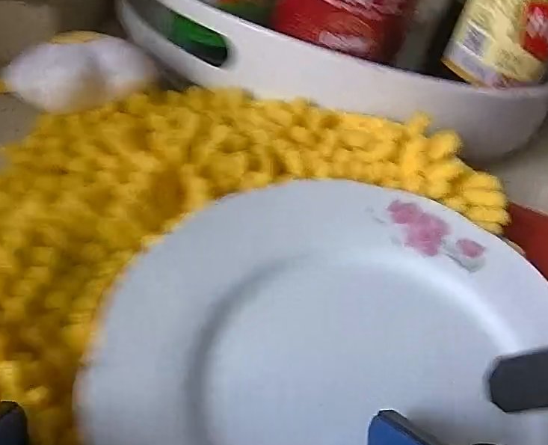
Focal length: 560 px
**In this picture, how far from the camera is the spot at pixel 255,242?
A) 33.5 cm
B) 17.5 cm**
B)

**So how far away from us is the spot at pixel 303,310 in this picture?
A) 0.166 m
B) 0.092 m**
A)

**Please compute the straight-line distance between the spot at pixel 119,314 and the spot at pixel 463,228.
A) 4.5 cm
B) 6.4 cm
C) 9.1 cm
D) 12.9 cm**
D)

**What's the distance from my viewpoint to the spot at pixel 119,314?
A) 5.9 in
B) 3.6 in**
A)

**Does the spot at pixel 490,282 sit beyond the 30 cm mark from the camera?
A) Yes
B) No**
B)

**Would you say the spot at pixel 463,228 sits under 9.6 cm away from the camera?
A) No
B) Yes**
A)

